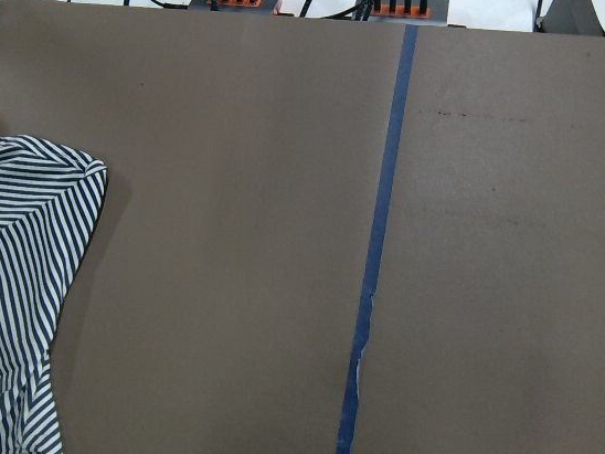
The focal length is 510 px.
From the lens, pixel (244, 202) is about 38.9 centimeters away.
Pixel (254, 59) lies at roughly 42.6 centimeters from the camera.
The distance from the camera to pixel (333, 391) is 34.0 centimeters.
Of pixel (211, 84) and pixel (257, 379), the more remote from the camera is pixel (211, 84).
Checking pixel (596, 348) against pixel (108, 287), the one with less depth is pixel (596, 348).
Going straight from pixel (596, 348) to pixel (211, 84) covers 34.3 centimeters.
